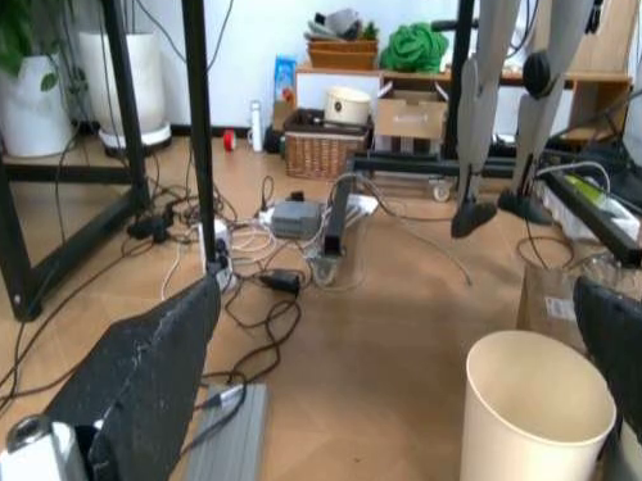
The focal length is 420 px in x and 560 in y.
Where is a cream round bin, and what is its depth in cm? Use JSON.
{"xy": [541, 412], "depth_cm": 74.2}
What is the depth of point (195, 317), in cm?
10.7
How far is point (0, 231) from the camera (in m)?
1.09
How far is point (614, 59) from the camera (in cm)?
209.6
